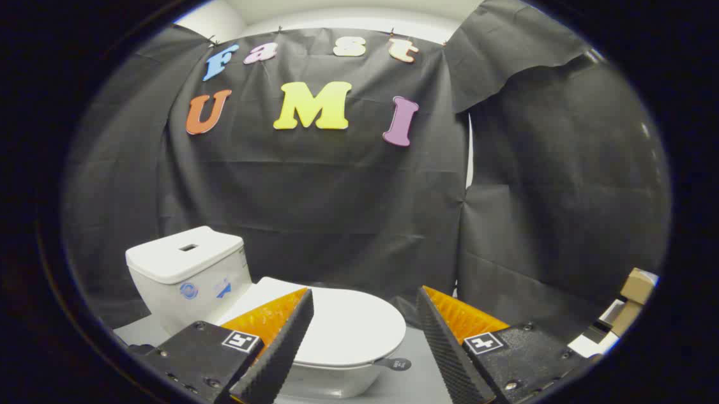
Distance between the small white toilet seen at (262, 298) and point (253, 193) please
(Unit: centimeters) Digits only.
71.1
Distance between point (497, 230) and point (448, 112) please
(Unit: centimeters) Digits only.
74.7
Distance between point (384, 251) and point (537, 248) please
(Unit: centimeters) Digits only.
83.0
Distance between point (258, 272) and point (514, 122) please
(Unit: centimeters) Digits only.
160.7
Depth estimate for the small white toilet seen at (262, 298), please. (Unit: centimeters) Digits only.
48.5
